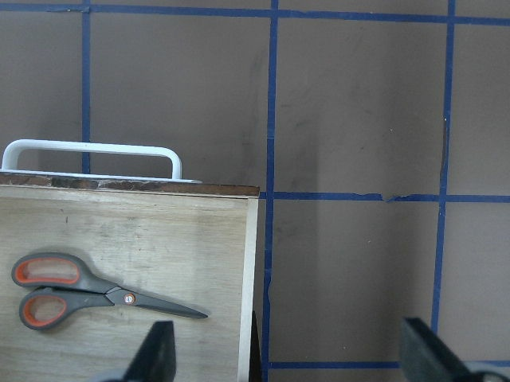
how far sideways is the scissors near (69,288) from the tool tip
Measure in mm. Just the number. Positive means right.
=> -202
i need the depth for the scissors near (69,288)
Measure in mm. Just the number.
=> 372
